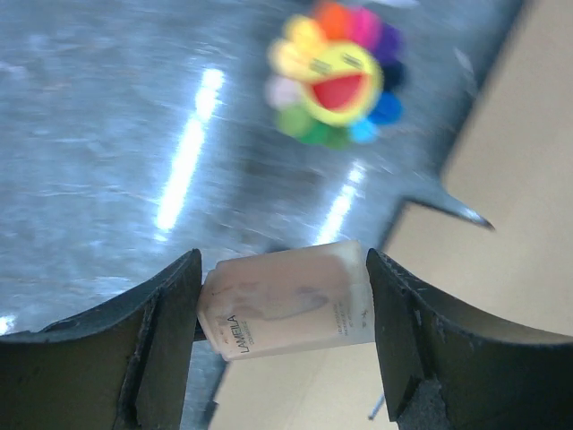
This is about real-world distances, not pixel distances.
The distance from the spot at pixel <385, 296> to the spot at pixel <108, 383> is 8.8 centimeters.
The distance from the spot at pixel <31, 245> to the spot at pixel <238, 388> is 16.9 centimeters.
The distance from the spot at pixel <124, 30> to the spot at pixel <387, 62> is 13.3 centimeters.
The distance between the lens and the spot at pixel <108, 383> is 7.1 centimeters.
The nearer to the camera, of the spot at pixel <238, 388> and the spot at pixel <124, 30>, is the spot at pixel <124, 30>.
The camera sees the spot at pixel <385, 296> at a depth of 12.3 centimeters.
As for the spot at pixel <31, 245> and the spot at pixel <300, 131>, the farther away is the spot at pixel <31, 245>.
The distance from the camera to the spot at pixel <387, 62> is 17.4 centimeters.
